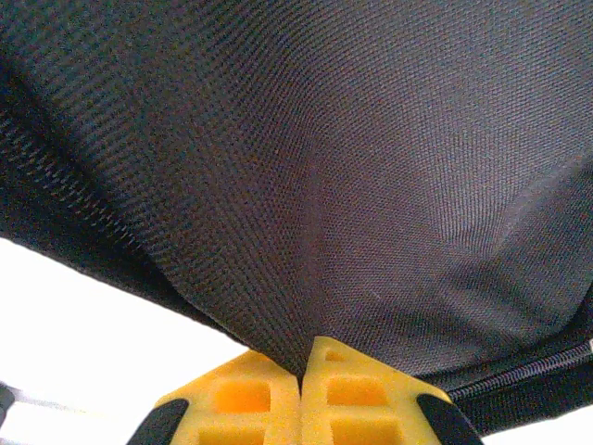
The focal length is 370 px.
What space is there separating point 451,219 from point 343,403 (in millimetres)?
74

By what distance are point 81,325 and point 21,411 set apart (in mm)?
56

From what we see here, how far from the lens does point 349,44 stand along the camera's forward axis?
3.71 inches

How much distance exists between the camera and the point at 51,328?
0.172 metres

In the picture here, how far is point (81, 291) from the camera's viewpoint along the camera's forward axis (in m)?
0.171

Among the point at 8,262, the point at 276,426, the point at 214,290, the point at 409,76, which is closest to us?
the point at 276,426

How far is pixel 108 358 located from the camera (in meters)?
0.185

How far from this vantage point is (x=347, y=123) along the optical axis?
4.09 inches

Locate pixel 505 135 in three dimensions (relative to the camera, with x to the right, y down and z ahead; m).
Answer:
(0.065, -0.027, 0.112)

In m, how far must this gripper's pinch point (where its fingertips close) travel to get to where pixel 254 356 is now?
0.018

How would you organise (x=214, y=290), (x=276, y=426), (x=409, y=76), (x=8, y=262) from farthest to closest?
(x=8, y=262) > (x=409, y=76) > (x=214, y=290) > (x=276, y=426)

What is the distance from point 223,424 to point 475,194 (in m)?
0.101

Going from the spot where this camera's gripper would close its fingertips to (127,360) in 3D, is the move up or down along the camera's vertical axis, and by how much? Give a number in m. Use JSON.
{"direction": "down", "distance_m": 0.037}

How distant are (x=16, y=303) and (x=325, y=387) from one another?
16.5 centimetres

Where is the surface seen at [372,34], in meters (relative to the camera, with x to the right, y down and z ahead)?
(0.020, -0.048, 0.094)

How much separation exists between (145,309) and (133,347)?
0.023 m

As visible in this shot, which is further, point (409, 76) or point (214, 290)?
point (409, 76)

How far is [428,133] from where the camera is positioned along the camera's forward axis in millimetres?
109

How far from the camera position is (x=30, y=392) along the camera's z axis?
0.180 meters

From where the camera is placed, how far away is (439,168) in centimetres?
11.4

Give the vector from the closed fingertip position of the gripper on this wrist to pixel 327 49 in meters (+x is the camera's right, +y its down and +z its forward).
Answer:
(0.006, -0.079, 0.000)

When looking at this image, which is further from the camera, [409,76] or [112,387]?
[112,387]

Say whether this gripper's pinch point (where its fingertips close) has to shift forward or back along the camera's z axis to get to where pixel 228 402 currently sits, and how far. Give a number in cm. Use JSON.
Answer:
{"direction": "back", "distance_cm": 2.3}

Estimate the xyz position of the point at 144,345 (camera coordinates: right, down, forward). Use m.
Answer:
(-0.079, 0.064, 0.187)

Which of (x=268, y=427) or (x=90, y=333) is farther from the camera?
(x=90, y=333)

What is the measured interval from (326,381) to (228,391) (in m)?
0.019

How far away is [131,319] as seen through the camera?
18.1 cm
